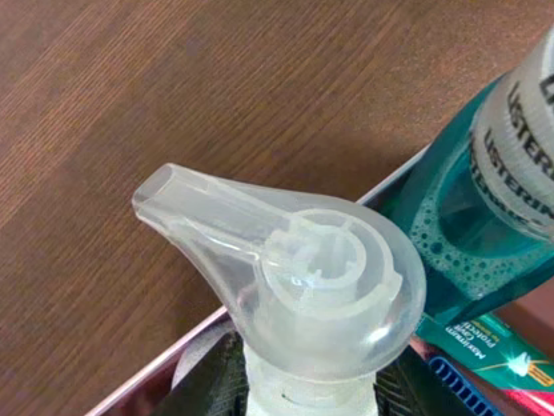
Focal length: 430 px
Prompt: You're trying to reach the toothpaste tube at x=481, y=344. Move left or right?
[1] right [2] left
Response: [1] right

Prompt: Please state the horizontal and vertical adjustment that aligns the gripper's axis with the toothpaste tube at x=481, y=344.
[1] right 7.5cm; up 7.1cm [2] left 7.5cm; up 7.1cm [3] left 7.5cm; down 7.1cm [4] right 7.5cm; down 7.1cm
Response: [4] right 7.5cm; down 7.1cm

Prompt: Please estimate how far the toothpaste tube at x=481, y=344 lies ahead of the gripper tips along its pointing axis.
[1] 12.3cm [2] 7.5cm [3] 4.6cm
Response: [2] 7.5cm

